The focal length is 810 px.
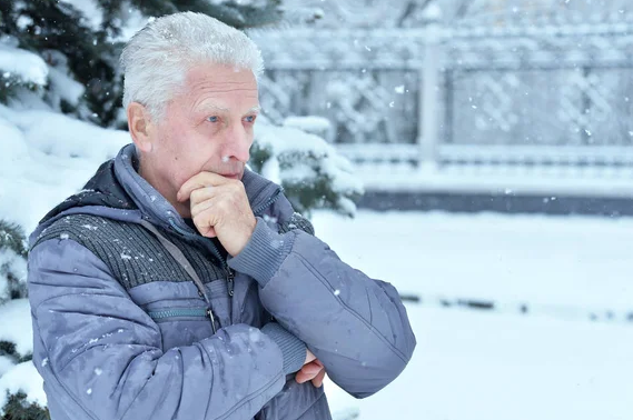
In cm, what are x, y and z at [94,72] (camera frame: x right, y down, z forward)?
(-101, -62, 367)

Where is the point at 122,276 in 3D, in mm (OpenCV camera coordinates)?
(-376, 129, 1578)

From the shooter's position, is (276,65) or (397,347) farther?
(276,65)

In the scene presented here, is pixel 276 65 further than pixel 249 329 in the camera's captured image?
Yes

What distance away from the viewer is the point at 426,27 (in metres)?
11.2

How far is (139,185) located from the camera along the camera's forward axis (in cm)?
169

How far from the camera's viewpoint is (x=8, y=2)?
135 inches

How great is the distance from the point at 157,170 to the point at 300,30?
33.1 ft

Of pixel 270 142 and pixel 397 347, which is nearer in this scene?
pixel 397 347

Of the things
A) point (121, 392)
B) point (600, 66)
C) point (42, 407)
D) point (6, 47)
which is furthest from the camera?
point (600, 66)

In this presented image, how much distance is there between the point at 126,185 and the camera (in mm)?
1720

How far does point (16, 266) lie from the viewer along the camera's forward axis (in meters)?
2.78

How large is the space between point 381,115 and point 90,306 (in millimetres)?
10253

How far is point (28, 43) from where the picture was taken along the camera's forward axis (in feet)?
11.4

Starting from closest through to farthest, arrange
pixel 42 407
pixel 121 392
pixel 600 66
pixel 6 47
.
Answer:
pixel 121 392 → pixel 42 407 → pixel 6 47 → pixel 600 66

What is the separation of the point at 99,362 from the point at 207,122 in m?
0.53

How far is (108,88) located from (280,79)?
8134 mm

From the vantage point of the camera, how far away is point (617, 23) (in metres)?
10.4

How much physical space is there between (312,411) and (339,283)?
0.32 metres

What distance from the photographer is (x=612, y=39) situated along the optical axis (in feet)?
34.5

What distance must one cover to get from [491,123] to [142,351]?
10275mm

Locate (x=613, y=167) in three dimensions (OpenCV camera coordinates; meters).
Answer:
(3.88, -0.56, 10.58)

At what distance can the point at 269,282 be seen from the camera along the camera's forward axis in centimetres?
161
